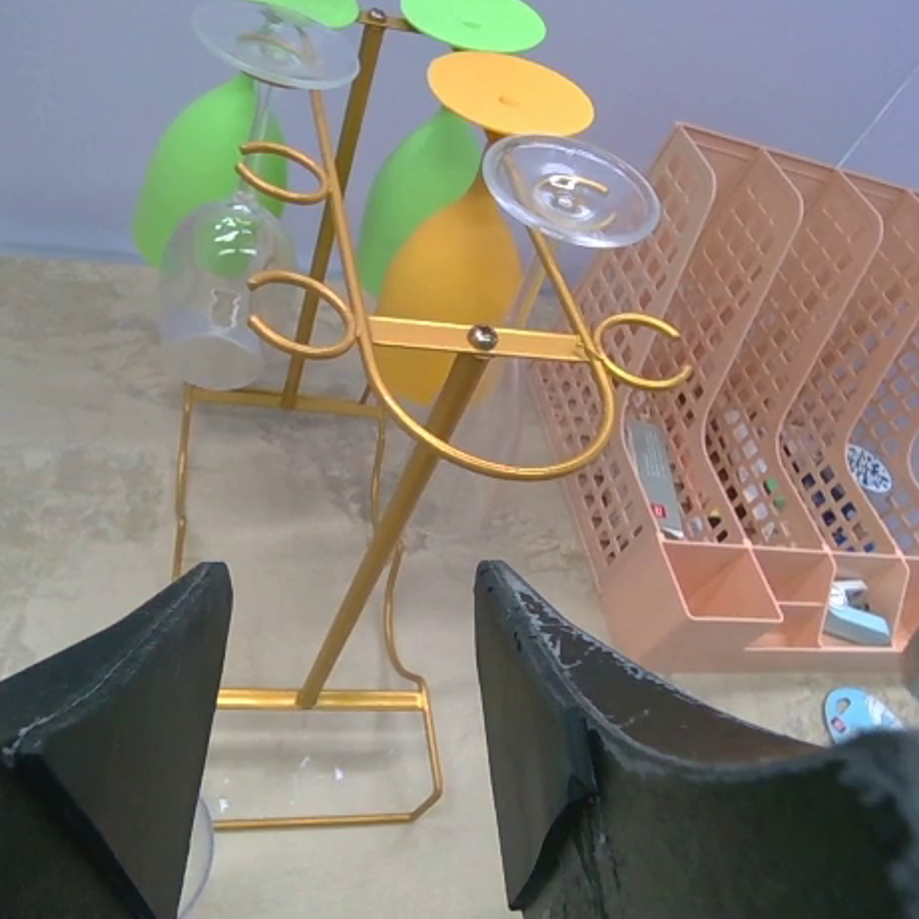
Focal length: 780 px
Q: How far must I push the gripper forward so the fingertips line up with the curled hook at (626, 319)? Tell me briefly.
A: 12.8 centimeters or so.
Q: For alignment with the curled hook at (626, 319), is a rightward move of the end effector required? (yes/no)
A: Yes.
